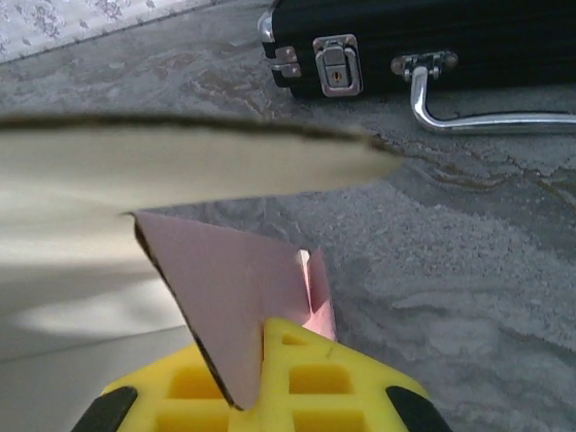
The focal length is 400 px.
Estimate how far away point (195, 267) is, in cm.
6.6
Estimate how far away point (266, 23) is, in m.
0.254
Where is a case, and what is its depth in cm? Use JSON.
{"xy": [366, 19], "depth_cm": 22.7}
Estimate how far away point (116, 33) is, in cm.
55.4
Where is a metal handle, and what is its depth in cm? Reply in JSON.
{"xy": [501, 122], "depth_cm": 20.7}
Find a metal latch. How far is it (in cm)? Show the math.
Position in the image: (336, 52)
Endpoints: (333, 36), (341, 96)
Span in pixels = √((341 − 333)² + (96 − 36)²) = 61 px
True span ≈ 3.7 cm
Depth = focal length × true span / span in pixels = 400 × 3.7 / 61 = 24.3 cm
